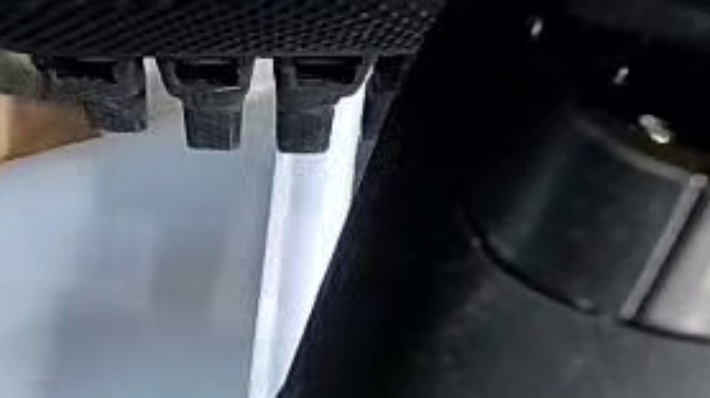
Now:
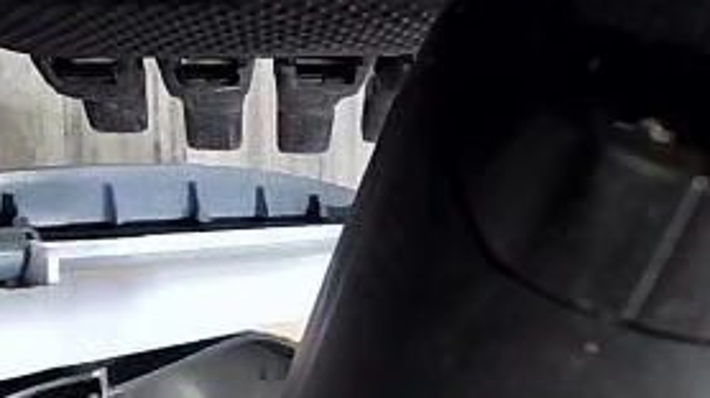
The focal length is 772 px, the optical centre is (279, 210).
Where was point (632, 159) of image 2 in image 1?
on the gripper
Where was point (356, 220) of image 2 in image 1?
on the gripper
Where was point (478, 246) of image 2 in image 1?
on the gripper
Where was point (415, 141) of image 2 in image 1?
on the gripper
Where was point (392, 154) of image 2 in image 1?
on the gripper
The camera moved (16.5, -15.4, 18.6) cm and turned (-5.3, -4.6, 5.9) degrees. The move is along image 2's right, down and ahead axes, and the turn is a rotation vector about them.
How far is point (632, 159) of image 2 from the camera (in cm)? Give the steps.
Match in image 1: it moves with the camera, so can't triangulate
Estimated depth ≈ 5.4 cm
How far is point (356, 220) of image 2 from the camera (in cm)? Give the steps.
Match in image 1: it moves with the camera, so can't triangulate
Estimated depth ≈ 7.1 cm
